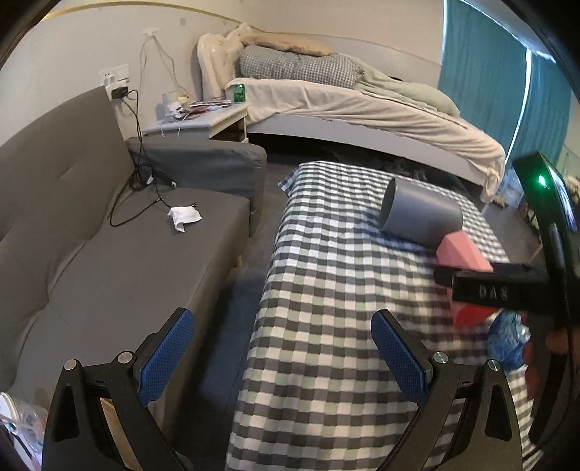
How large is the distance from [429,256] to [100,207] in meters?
0.859

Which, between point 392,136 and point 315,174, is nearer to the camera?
point 315,174

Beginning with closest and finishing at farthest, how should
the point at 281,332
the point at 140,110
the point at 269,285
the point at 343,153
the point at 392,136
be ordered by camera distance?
the point at 281,332, the point at 269,285, the point at 140,110, the point at 392,136, the point at 343,153

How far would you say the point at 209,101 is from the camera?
3.560 ft

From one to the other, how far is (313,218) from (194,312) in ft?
1.027

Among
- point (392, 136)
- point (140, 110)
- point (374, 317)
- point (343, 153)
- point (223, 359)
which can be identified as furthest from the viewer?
point (343, 153)

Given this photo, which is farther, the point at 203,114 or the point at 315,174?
the point at 203,114

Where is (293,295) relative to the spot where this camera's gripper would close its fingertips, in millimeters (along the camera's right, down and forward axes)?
(11, 9, 68)

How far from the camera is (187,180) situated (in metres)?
0.691

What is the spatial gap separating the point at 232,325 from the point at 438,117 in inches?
61.06

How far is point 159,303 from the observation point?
405 millimetres

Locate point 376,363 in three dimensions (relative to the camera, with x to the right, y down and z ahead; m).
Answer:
(0.077, 0.094, 0.153)

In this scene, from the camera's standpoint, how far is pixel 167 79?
0.810m

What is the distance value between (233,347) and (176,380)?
0.260 m

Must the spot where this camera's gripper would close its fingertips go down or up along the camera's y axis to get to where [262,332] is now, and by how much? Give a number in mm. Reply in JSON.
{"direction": "down", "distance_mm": 35}

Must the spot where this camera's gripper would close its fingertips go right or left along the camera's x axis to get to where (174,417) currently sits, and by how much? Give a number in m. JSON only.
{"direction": "left", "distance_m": 0.231}

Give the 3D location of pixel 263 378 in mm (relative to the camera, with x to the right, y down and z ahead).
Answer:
(-14, 98, 146)

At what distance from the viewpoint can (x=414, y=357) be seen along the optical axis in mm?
67

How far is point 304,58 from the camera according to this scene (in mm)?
1078

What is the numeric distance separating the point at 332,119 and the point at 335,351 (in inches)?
50.91

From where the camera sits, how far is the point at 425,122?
967 millimetres

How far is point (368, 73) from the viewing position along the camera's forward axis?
1.264 m

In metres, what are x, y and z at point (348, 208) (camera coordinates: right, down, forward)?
(0.092, -0.053, 0.293)

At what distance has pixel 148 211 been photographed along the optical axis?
1.993 ft

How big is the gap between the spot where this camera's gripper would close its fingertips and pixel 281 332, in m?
0.055

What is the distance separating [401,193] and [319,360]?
0.625 ft
